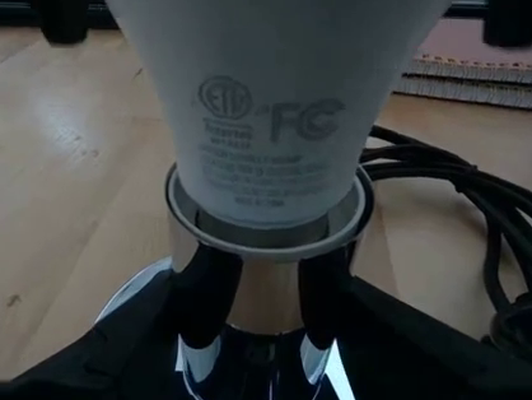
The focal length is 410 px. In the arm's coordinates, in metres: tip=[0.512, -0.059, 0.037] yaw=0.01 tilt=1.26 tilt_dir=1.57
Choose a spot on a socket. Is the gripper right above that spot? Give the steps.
Socket: at (261, 357)
Spot straight below the gripper: (245, 372)
Offset right in the image ≈ 0.000 m
Offset up in the image ≈ -0.021 m (as if seen from straight overhead; perspective puts the point's pixel above the landing spot)
Image right, in the arm's axes = (cos(yaw), sin(yaw)) = (cos(0.01), sin(0.01)) = (1.000, 0.010)
Image up, in the arm's axes = (-sin(yaw), cos(yaw)) = (-0.010, 1.000)
Move = offset right * image right + offset up * image up = 0.000 * (1.000, 0.010) + (-0.021) * (-0.010, 1.000) = (0.000, -0.021) m
Goal = tip + move = (0.512, -0.059) + (0.000, -0.021) = (0.512, -0.080) m
Length of the move = sqrt(0.000^2 + (-0.021)^2) = 0.021 m
Lined up (within 0.02 m)? 0.021 >= 0.02, so no
